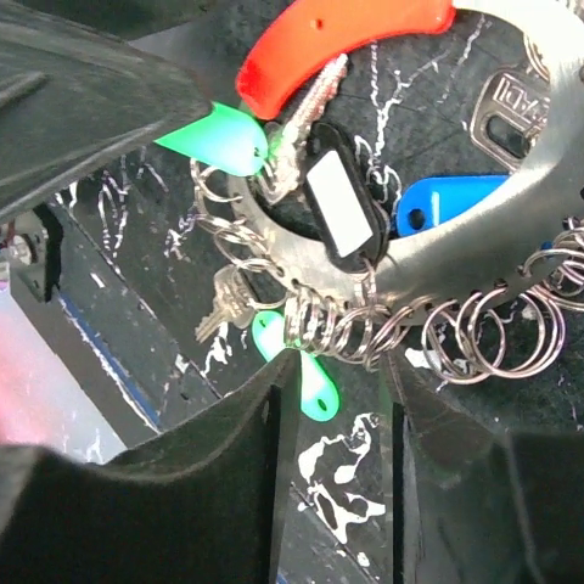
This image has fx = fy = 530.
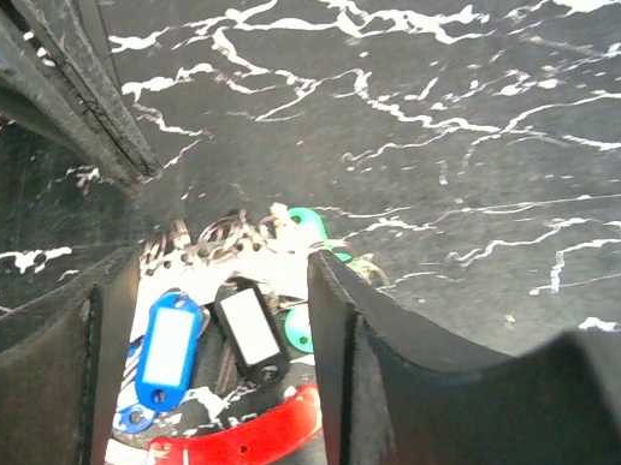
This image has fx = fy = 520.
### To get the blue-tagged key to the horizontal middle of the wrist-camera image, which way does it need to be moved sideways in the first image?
Left

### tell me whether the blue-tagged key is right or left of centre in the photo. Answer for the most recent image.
Left

